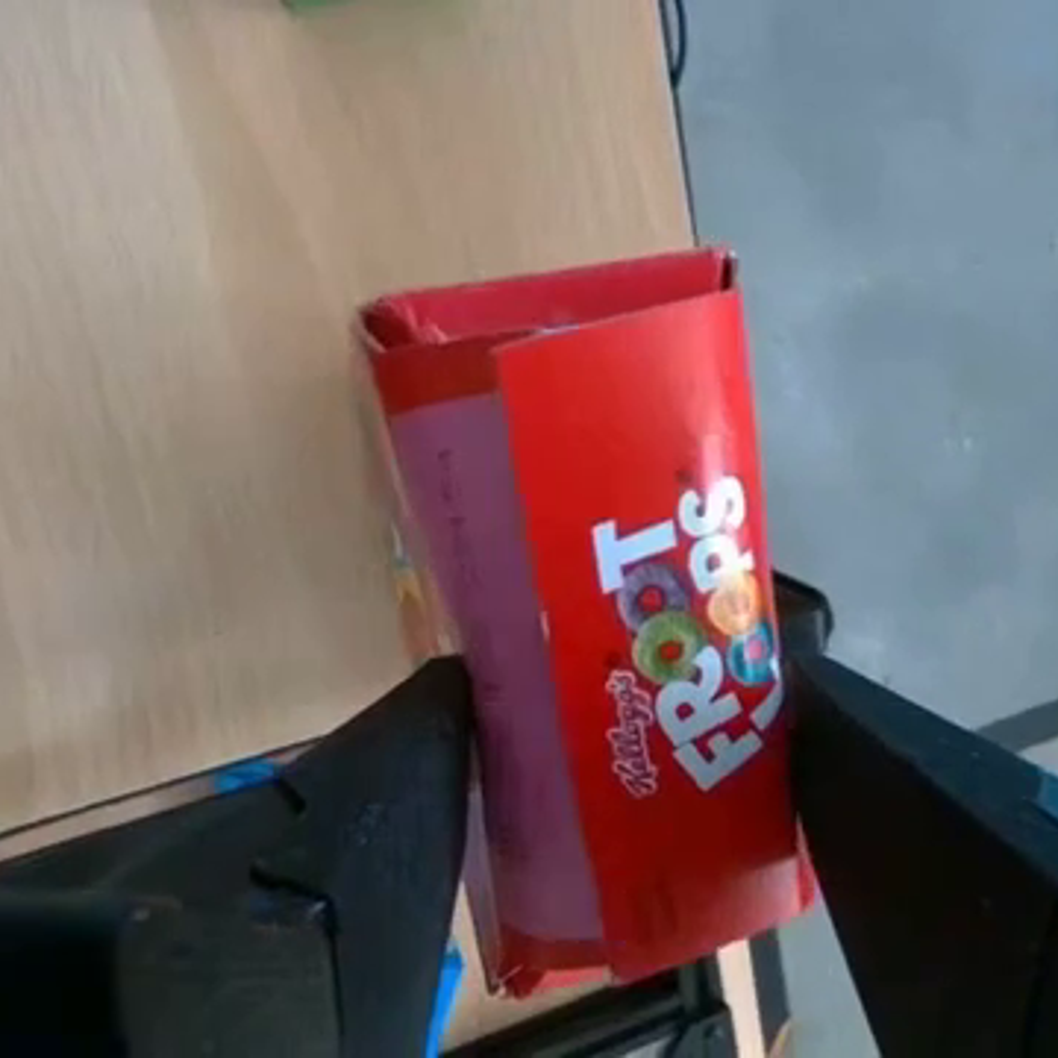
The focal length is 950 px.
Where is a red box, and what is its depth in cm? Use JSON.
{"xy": [621, 648], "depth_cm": 9.0}
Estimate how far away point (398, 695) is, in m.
0.095
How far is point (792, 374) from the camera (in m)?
1.376
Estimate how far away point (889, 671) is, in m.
1.522
